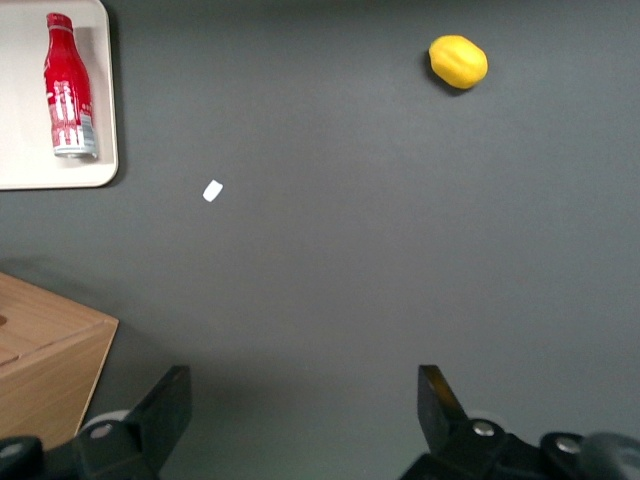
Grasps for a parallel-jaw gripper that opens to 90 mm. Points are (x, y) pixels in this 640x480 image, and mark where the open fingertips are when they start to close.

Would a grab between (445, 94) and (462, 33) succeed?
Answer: Yes

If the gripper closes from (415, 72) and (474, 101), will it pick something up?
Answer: No

